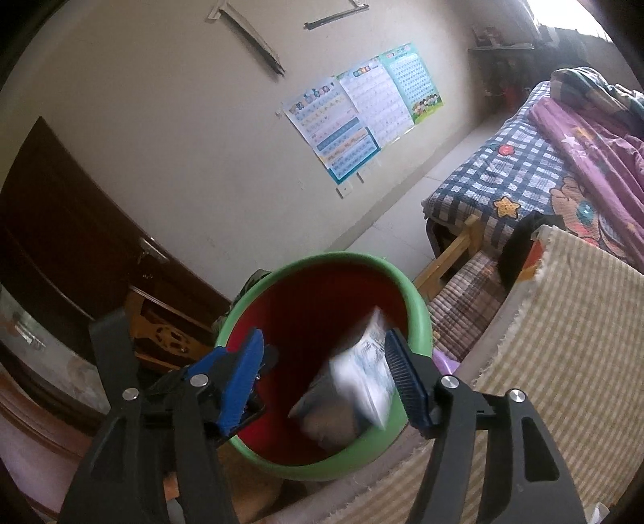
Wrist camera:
Seen from the camera, the spot at (141, 265) lies at a depth of 102.9 centimetres.
The distance from the spot at (313, 74) to the spot at (481, 260) is 126.7 centimetres.
From where the picture was taken, the spot at (313, 74) is about 106.5 centimetres away.
The segment joining the spot at (436, 317) and the spot at (143, 363) has a length of 88.9 centimetres.
The spot at (397, 66) lies at roughly 119.0 centimetres from the camera.
From the viewpoint of this photo, the spot at (143, 363) is 59.0 centimetres away.
